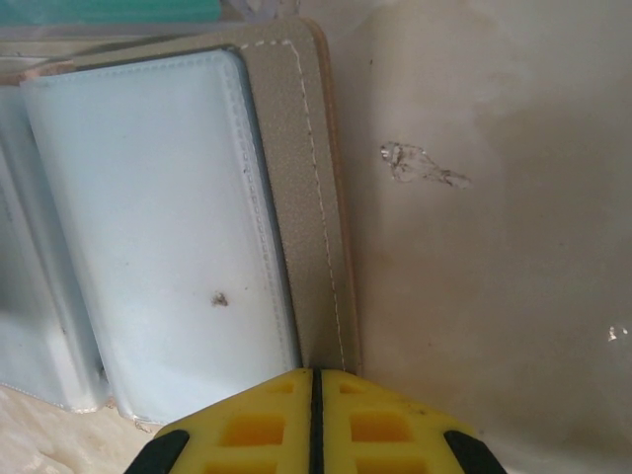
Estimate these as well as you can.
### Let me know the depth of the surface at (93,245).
It's 0.094m away.

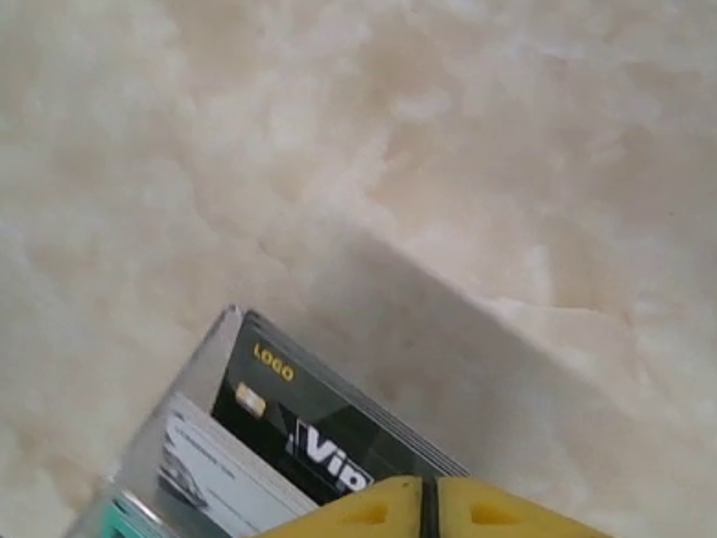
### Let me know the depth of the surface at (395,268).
It's 0.298m away.

